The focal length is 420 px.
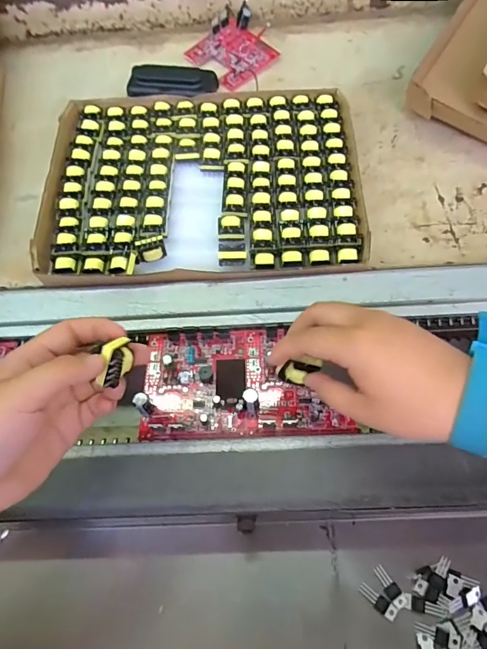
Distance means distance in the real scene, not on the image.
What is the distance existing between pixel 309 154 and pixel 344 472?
0.306 meters

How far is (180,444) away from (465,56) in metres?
0.496

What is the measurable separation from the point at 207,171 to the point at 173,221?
68 mm

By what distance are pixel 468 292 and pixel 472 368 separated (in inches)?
6.14

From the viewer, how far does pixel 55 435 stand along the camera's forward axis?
0.245m

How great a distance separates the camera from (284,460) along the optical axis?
297 millimetres

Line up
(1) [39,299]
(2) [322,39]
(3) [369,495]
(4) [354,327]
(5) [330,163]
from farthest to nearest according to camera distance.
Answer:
(2) [322,39]
(5) [330,163]
(1) [39,299]
(3) [369,495]
(4) [354,327]

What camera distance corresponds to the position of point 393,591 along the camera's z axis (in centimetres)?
30.1

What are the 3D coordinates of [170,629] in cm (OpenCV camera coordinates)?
(-6.7, 27.9, 38.1)

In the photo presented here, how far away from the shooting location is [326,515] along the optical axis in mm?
332

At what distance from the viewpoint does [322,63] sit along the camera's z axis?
20.31 inches

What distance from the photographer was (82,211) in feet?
1.326

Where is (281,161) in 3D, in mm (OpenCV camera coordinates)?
(39, -165, 420)

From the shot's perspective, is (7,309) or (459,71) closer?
(7,309)

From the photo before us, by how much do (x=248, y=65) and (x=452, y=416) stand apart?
48.3cm

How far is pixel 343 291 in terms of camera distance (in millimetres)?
361

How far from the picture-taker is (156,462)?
301mm

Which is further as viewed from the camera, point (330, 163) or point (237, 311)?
point (330, 163)

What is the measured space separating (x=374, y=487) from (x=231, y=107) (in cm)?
39.9

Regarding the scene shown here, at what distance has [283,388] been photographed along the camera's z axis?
33.4 cm

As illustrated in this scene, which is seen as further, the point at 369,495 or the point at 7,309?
the point at 7,309

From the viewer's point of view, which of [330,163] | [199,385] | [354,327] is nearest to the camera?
[354,327]

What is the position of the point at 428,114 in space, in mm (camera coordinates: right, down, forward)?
(191, -217, 430)
